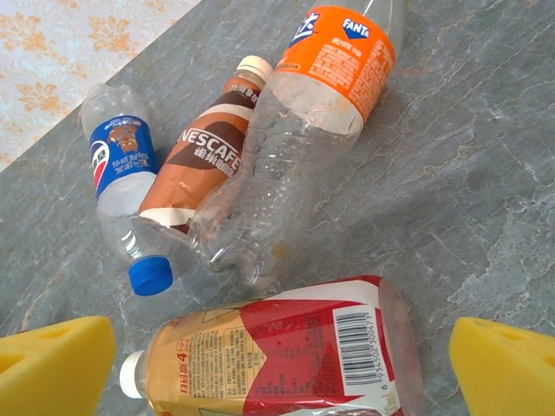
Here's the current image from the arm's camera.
Seen from the camera, the Fanta bottle seen at column 329, row 77 lies at a depth of 0.19 meters.
Checking the point at column 248, row 274 against the point at column 32, row 123, the farther from the camera turns out to be the point at column 32, row 123.
As the crow flies, the point at column 32, row 123 to the Fanta bottle seen at column 329, row 77 is 0.49 meters.
Seen from the camera, the point at column 481, row 268 lies at a depth of 0.18 meters.
The camera is separated from the point at column 243, row 127 by 0.26 meters.
Straight-line distance, the point at column 479, row 65 to the point at column 481, row 268: 0.13 meters.
